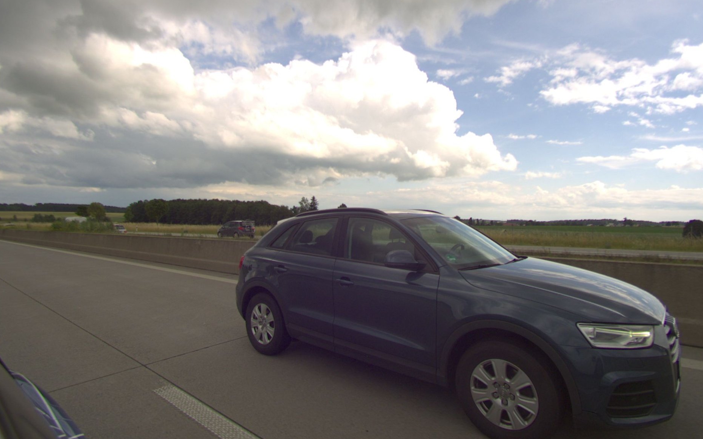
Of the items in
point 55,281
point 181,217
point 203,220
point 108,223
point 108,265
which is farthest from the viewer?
point 108,223

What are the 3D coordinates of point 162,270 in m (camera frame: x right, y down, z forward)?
(-6.00, 1.54, 11.64)

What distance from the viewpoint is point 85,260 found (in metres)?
14.9

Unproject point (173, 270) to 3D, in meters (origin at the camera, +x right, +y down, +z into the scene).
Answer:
(-5.57, 1.51, 11.47)

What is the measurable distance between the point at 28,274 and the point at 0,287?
246 cm

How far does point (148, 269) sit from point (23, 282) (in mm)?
3143

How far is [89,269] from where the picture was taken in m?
11.9

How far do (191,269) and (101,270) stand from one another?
8.82 feet

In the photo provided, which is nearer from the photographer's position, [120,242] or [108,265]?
[108,265]

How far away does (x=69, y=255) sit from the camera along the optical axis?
56.5ft

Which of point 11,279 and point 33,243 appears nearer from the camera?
point 11,279

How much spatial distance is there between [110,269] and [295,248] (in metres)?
9.77

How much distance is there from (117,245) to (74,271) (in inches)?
202

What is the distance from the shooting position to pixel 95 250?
58.8 feet

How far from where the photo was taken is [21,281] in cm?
945

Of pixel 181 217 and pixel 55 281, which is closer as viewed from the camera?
pixel 181 217

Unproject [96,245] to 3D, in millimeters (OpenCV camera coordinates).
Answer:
(-12593, 1240, 18101)

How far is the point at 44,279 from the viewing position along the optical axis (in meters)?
9.76

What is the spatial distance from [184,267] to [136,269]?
1.46 metres

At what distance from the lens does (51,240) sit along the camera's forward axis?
23.7 metres

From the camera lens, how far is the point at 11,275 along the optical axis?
10622 millimetres

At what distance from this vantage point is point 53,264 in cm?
1342

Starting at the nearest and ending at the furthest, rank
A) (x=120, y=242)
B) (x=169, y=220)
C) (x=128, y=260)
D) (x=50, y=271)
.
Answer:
(x=169, y=220) → (x=50, y=271) → (x=128, y=260) → (x=120, y=242)
